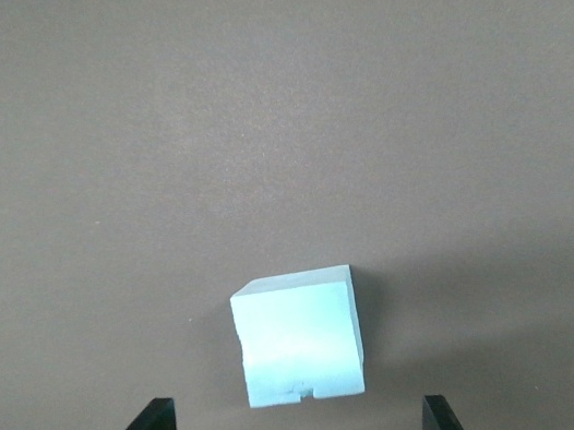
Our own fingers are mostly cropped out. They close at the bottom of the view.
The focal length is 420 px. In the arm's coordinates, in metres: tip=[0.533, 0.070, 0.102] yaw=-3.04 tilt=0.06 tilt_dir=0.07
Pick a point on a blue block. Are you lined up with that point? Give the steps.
Blue block: pixel (296, 320)
Where the gripper would land: (313, 379)
Offset right in the image ~ -0.008 m
Offset up in the image ~ 0.030 m
Image right, in the arm's axes = (cos(yaw), sin(yaw)) = (cos(-3.04), sin(-3.04)) = (-0.995, -0.101)
Image up, in the arm's axes = (-sin(yaw), cos(yaw)) = (0.101, -0.995)
Move = offset right * image right + offset up * image up = -0.008 * (-0.995, -0.101) + 0.030 * (0.101, -0.995) = (0.011, -0.029) m
Goal = tip + move = (0.533, 0.070) + (0.011, -0.029) = (0.544, 0.041) m
Length of the move = sqrt(0.011**2 + (-0.029)**2) = 0.031 m
Lined up (within 0.02 m)? 0.031 >= 0.02, so no
